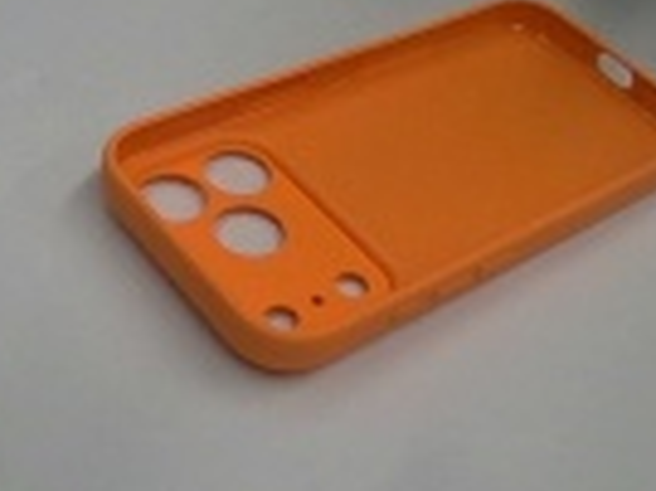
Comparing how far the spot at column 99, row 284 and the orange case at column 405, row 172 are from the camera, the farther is the orange case at column 405, row 172.
